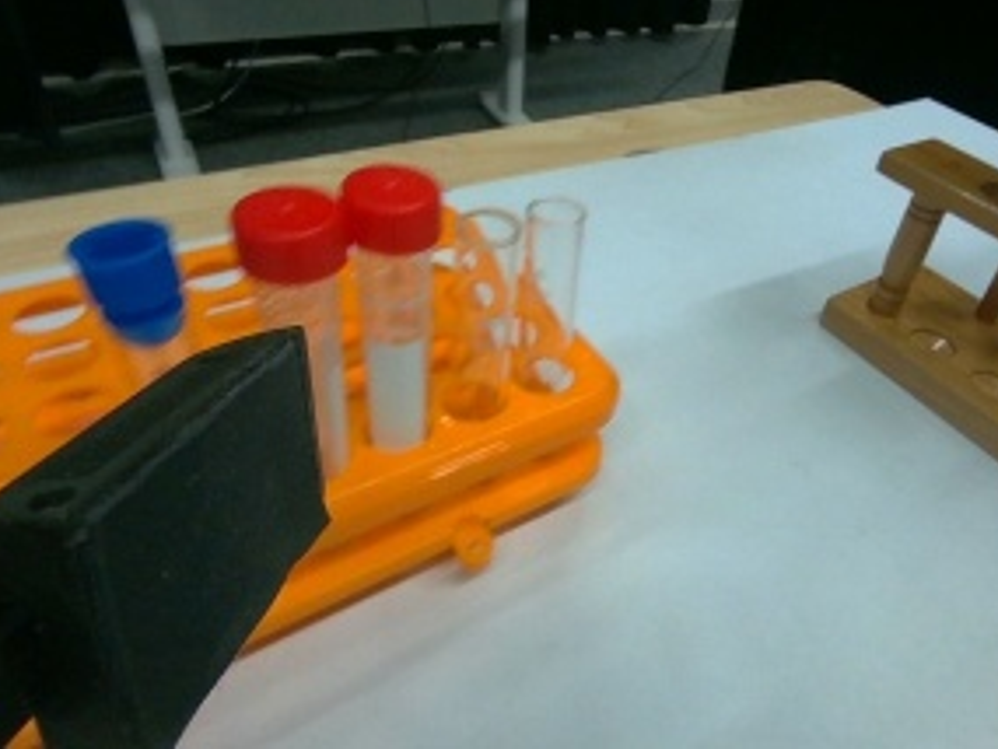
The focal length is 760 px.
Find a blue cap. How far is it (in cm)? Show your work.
Position in the image: (131, 274)
Endpoints: (109, 223), (167, 339)
Size in pixels = √((167 - 109)² + (339 - 223)²) = 130 px
Actual size ≈ 2.3 cm
Depth = focal length × actual size / size in pixels = 760 × 2.3 / 130 = 13.4 cm
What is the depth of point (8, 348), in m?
0.206
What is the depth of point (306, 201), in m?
0.147
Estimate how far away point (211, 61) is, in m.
1.883
